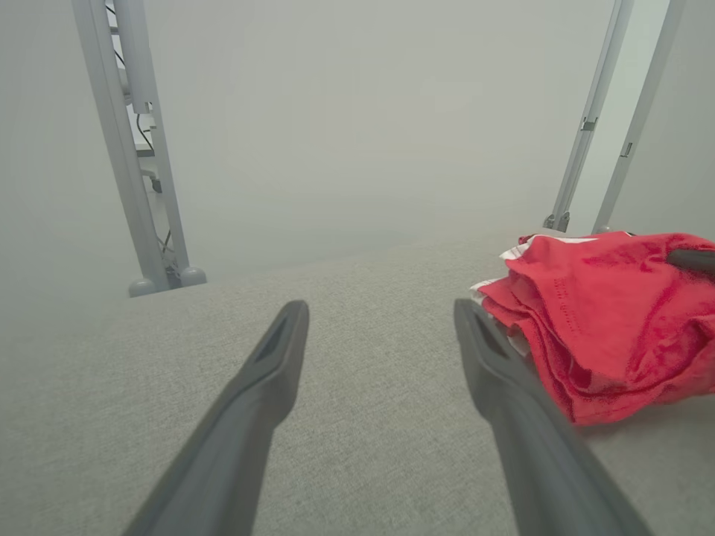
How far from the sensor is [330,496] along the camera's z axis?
0.550 ft

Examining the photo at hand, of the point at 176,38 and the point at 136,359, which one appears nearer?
the point at 136,359

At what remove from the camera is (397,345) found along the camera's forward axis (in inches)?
10.50

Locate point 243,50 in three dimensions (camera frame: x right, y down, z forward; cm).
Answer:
(-16.3, -31.2, 54.6)

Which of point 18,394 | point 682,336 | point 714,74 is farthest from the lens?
point 714,74

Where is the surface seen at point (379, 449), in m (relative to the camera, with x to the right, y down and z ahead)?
(0.011, 0.096, 0.190)

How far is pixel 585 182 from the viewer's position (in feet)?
3.181

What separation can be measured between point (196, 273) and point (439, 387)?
543 mm

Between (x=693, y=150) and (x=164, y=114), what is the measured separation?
984mm

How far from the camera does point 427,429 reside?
0.200 m

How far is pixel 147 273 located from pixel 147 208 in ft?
0.357

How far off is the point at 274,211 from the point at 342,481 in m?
0.556

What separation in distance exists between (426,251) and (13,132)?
20.59 inches

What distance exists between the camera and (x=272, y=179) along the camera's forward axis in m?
0.644

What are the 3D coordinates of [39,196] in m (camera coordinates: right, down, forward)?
(-0.418, -0.093, 0.504)

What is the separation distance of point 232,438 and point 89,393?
0.219 metres

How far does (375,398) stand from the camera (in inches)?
8.70

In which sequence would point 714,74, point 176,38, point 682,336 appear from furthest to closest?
point 714,74, point 176,38, point 682,336

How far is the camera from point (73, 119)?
1.602 feet

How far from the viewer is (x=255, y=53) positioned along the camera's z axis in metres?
0.554

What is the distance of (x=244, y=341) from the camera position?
271 millimetres

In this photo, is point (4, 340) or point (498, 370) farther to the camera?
point (4, 340)

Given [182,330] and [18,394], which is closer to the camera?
[18,394]
